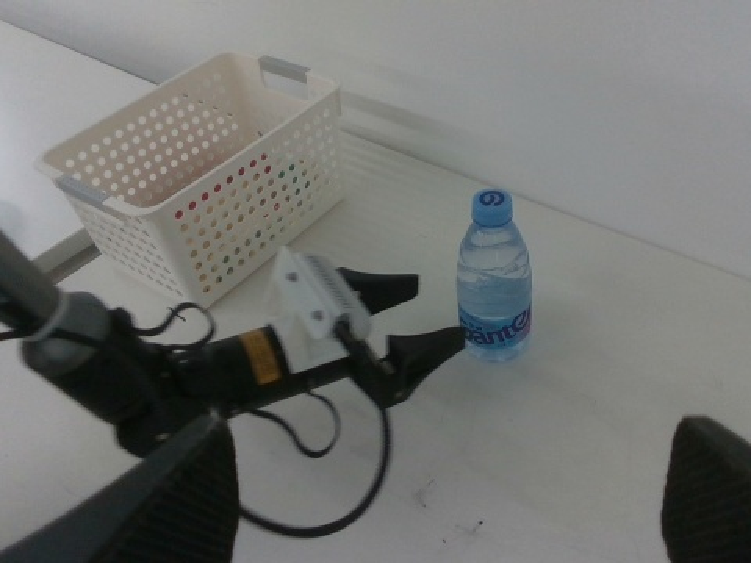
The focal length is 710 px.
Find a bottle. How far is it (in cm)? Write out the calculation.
Position in the image: (495, 265)
Edges: (457, 275), (531, 275)
Apparent size = 531 - 457 = 74 px
True size ≈ 5.9 cm
Depth = focal length × true size / apparent size = 710 × 5.9 / 74 = 56.6 cm
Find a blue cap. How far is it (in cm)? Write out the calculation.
Position in the image: (492, 202)
Edges: (473, 207), (512, 207)
Apparent size = 512 - 473 = 39 px
True size ≈ 2.9 cm
Depth = focal length × true size / apparent size = 710 × 2.9 / 39 = 52.8 cm
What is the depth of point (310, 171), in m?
0.75
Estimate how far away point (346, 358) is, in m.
0.49
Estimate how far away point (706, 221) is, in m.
0.69
